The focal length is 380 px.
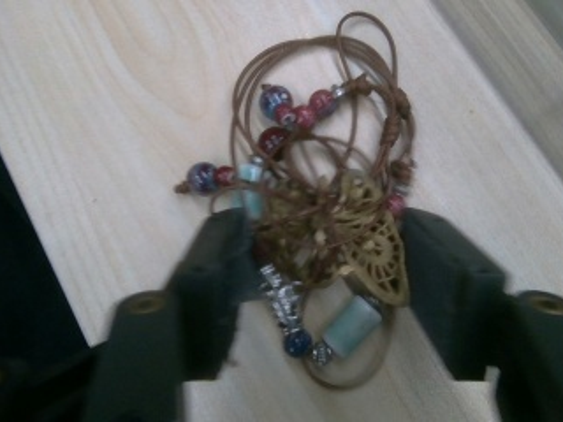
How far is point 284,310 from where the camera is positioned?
4.23 inches

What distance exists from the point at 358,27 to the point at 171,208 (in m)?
0.082

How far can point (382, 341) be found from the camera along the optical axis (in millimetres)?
108

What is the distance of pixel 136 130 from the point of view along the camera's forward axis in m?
0.122

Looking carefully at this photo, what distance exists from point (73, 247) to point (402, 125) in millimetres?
108

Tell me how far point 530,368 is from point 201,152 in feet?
0.322

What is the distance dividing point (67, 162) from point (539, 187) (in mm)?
144

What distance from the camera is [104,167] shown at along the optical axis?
4.80 inches

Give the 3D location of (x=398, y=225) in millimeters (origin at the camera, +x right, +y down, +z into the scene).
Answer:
(32, 4, 104)

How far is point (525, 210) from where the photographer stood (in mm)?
109

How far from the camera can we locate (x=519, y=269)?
0.350ft

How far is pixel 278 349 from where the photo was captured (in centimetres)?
11.0

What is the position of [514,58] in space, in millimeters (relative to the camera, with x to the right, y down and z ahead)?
(71, -46, 114)

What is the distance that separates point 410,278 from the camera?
89 millimetres

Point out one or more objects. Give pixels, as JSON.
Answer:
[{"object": "tangled bead necklace", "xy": [322, 201]}]
